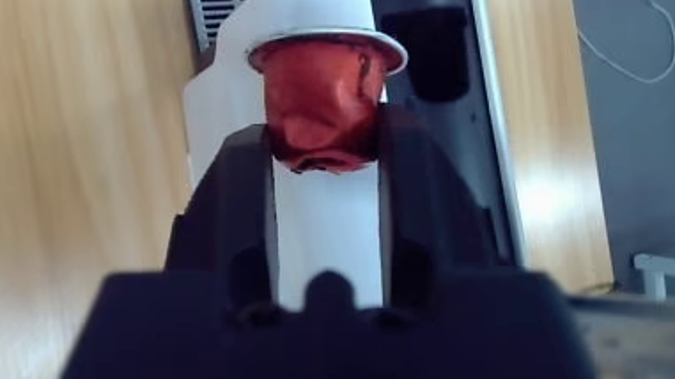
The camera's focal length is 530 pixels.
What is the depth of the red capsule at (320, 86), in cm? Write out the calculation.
Real size ≈ 2.9 cm
Opposite edges: (319, 37), (324, 168)
Size in pixels = √((324 − 319)² + (168 − 37)²) = 131 px
Depth = focal length × real size ÷ size in pixels = 530 × 2.9 ÷ 131 = 11.7 cm
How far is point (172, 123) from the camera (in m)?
0.366
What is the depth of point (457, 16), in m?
0.204
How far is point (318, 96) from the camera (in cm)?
11.4
